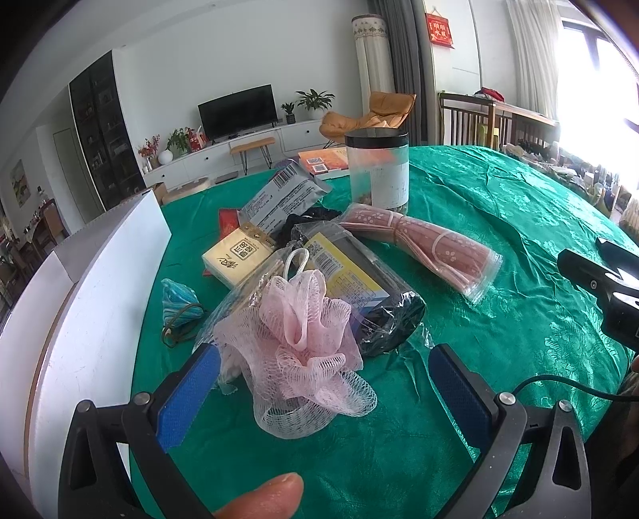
**Question:** How far is it from the surface at x=289, y=272 over to the surface at x=211, y=413? I need it in cm. Tell me briefly.
**Answer:** Just about 13 cm.

**Question:** In this picture, how far from the camera is the surface at x=446, y=125? I need it in cm. Answer in a sentence.
**Answer:** The camera is 191 cm from the surface at x=446, y=125.

**Question:** The surface at x=439, y=422 and the surface at x=265, y=77: distance? I need it in cm. Tell me briefly.
**Answer:** Approximately 305 cm.

**Question:** Of the surface at x=439, y=422 and the surface at x=222, y=129, which has the smaller depth? Answer in a sentence.
**Answer:** The closer one is the surface at x=439, y=422.

**Question:** Work out how far the surface at x=289, y=272 is from the camera's viewpoint. I need it in cm. Answer in a sentence.
**Answer:** It's 19 cm away.

